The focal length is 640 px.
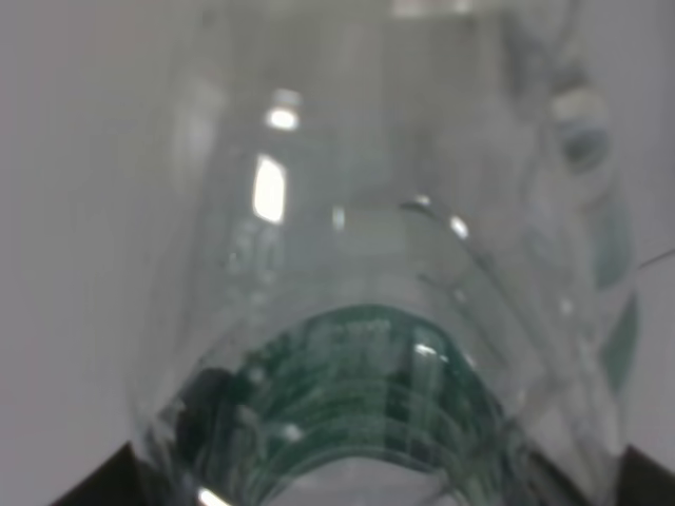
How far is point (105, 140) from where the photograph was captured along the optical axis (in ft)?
0.922

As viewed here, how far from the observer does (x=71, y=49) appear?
0.865 feet

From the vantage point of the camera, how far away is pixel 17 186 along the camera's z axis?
27.7 cm

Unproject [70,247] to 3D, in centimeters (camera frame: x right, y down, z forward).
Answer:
(-12.2, -0.1, 29.7)

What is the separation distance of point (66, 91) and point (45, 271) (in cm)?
8.5

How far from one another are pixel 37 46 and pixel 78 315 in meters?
0.126

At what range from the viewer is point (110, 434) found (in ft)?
1.125

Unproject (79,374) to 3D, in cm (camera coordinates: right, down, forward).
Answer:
(-13.0, 6.3, 32.7)

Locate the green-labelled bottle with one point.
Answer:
(359,391)

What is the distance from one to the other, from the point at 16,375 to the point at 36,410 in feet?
0.073

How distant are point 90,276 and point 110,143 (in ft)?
0.218

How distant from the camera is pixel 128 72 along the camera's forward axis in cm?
27.5

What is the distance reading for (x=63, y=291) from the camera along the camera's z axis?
1.006ft

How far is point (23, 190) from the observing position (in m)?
0.279

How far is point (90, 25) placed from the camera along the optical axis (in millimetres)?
263
